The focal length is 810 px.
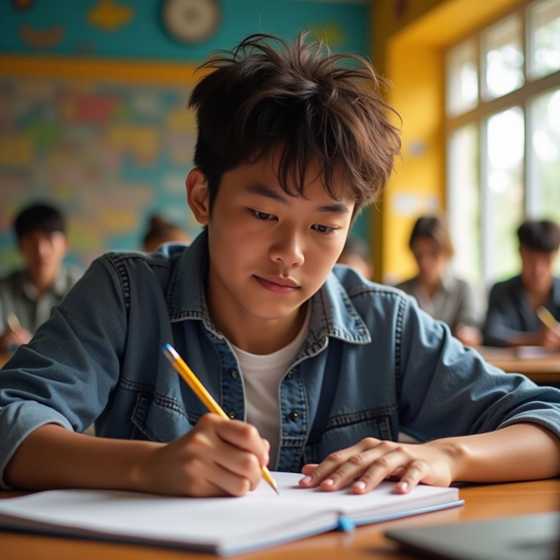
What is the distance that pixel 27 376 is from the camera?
106cm

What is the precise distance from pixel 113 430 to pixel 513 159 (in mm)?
5060

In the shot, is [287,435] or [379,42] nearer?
[287,435]

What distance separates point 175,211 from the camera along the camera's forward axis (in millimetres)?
6594

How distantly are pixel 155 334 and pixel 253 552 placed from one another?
2.12 ft

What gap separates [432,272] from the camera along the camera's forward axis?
4.96 meters

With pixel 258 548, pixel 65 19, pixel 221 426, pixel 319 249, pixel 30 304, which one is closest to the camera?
pixel 258 548

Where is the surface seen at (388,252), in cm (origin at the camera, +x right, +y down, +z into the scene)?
(89, -22, 663)

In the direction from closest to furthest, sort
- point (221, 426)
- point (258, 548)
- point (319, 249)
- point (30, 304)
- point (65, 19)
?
point (258, 548) → point (221, 426) → point (319, 249) → point (30, 304) → point (65, 19)

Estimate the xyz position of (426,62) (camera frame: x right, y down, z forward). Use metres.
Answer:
(1.21, -1.80, 6.70)

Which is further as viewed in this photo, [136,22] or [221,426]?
[136,22]

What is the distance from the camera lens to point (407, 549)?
0.67 m

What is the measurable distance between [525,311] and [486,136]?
6.79 ft

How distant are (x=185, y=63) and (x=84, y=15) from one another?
2.89 feet

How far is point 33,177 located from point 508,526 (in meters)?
6.20

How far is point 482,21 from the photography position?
6.00 m

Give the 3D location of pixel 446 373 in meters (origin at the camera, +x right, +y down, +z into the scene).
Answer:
(0.26, 0.15, 1.26)

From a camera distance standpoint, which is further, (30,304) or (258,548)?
(30,304)

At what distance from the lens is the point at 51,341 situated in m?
1.14

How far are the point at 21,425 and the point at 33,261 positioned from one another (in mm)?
3285

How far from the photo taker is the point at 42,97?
641 centimetres

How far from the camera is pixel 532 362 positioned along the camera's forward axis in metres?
2.74

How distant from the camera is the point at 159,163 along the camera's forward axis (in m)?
6.58
